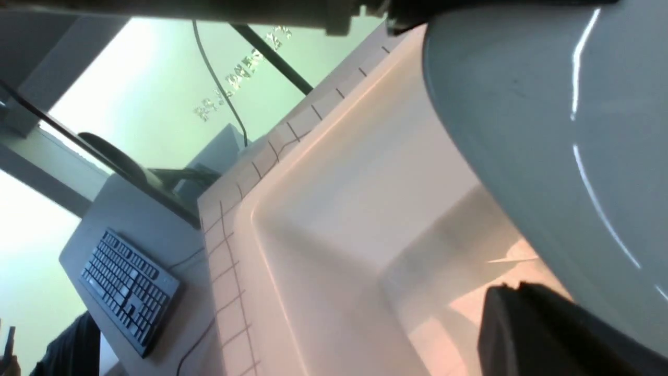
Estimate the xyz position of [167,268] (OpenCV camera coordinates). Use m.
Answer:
(-0.250, 0.102, 0.677)

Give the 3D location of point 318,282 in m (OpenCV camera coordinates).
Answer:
(-0.018, 0.061, 0.338)

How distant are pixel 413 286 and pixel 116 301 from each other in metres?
0.520

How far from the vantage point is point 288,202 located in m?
0.361

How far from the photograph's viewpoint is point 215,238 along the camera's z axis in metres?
0.623

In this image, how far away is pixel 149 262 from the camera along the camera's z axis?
0.710m

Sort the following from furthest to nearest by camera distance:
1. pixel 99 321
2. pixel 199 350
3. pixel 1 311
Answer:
pixel 1 311, pixel 99 321, pixel 199 350

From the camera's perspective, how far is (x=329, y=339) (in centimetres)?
28.5

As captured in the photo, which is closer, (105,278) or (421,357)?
(421,357)

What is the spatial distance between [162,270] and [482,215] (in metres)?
0.477

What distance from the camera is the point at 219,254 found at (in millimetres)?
599

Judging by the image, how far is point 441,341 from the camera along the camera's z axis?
1.175ft

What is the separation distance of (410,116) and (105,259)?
66.9 cm

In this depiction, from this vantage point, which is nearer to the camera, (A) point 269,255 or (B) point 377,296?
(A) point 269,255

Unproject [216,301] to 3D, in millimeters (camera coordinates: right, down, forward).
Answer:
(-149, 123, 557)

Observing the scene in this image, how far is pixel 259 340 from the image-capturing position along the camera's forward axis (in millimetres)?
275

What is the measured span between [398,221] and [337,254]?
2.39 inches

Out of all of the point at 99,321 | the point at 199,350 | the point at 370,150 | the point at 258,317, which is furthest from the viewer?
the point at 99,321

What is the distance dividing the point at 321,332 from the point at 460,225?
170 mm

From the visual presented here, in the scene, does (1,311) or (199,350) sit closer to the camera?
(199,350)

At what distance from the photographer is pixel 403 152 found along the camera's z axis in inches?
14.67

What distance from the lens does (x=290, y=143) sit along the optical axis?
1.976 ft

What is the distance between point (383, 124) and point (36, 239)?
890 mm
